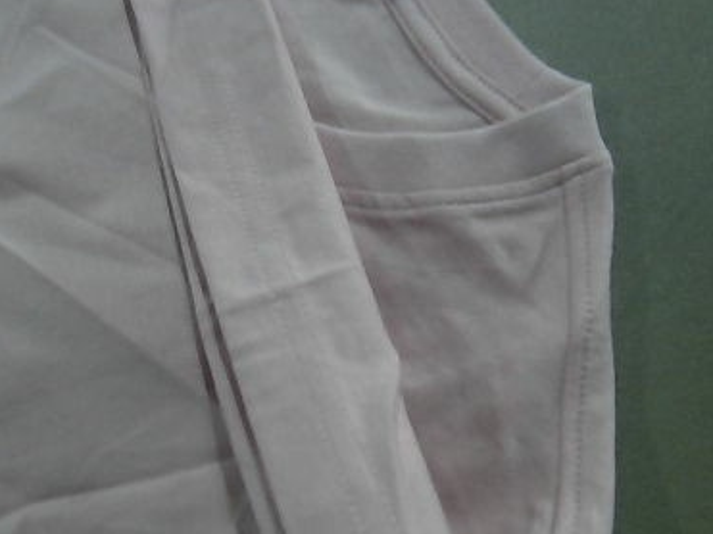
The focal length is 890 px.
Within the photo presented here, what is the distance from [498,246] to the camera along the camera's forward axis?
0.225 meters

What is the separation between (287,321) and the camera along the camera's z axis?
214 millimetres

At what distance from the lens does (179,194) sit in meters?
0.229

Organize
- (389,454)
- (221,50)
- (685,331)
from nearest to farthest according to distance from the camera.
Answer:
(389,454), (685,331), (221,50)

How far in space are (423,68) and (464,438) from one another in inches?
4.00

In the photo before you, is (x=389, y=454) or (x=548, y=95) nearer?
(x=389, y=454)

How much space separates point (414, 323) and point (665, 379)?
0.061 metres

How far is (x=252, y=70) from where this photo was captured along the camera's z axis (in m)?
0.237

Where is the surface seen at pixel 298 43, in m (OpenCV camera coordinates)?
(-0.016, -0.062, 0.248)

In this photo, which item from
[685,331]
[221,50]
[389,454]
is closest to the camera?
[389,454]

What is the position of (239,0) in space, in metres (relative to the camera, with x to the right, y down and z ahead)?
(-0.032, -0.072, 0.245)

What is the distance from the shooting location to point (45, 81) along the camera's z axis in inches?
9.55

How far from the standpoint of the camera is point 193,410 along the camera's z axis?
209mm

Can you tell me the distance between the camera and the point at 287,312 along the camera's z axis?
0.705ft

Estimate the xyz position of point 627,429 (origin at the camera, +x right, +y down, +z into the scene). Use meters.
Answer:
(0.063, 0.038, 0.209)

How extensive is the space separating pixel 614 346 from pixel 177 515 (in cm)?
11.1

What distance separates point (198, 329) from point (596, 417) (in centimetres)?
9.7

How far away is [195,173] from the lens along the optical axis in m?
0.230

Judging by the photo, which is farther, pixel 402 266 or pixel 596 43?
pixel 596 43

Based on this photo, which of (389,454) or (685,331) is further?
(685,331)

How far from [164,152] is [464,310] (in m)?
0.088

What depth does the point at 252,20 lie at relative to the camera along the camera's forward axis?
0.796 ft

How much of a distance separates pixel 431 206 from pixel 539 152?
0.032 meters
